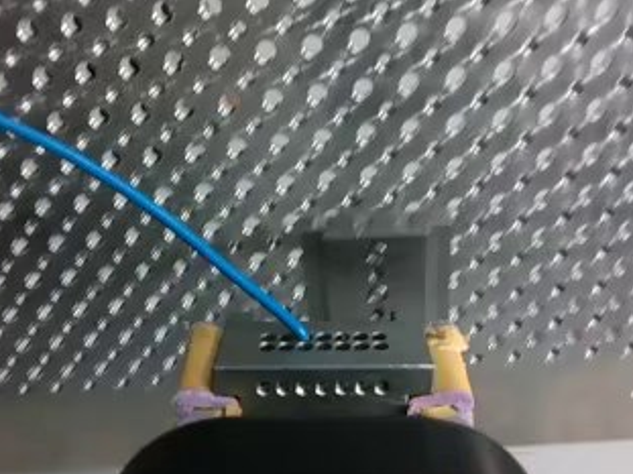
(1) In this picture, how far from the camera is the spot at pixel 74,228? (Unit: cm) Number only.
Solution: 30.7
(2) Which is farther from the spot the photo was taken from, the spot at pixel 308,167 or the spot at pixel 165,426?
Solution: spot at pixel 165,426
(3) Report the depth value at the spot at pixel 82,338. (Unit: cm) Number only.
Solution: 33.8
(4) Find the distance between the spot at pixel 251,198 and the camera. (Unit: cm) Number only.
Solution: 29.7
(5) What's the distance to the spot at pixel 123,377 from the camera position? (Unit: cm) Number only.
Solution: 34.9
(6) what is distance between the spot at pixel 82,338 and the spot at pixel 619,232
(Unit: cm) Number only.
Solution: 28.5
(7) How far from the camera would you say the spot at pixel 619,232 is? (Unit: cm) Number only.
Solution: 29.9
